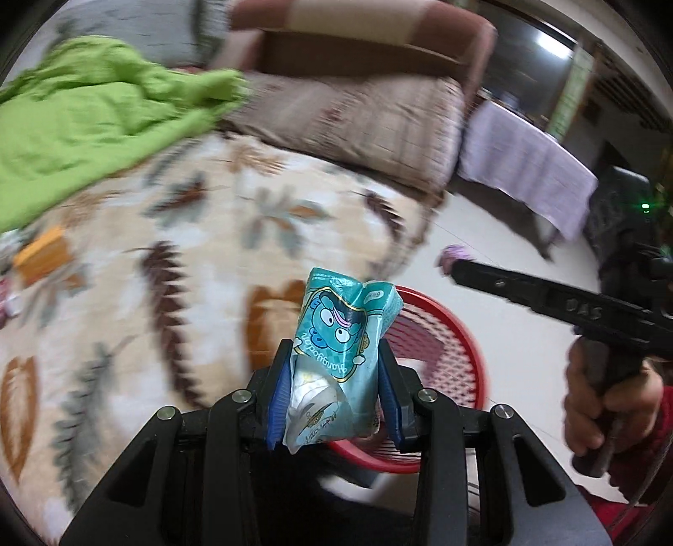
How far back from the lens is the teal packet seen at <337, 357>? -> 10 cm
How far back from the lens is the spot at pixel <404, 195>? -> 49 cm
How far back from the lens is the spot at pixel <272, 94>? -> 56 cm
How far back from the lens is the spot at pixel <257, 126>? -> 53 cm
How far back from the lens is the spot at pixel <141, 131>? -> 42 cm
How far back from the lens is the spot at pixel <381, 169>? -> 49 cm
